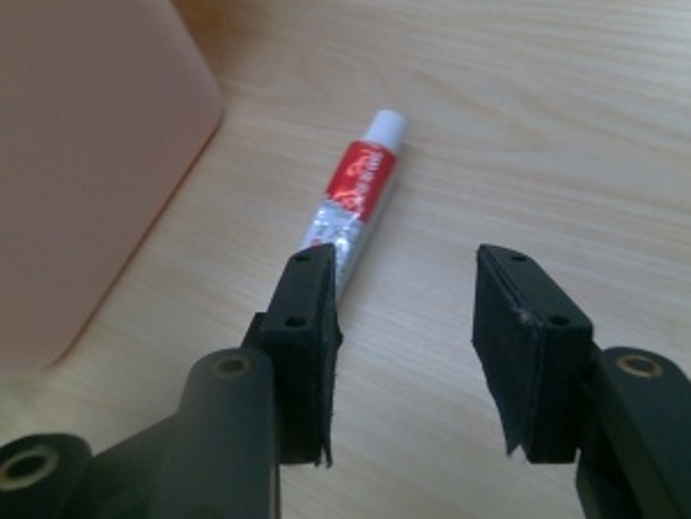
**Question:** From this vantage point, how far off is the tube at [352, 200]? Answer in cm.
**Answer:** 17.6cm.

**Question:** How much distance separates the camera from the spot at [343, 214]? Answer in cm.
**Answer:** 17.5cm.

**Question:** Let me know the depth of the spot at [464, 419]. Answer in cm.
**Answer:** 15.8cm.

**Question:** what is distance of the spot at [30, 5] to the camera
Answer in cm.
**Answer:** 13.7cm.

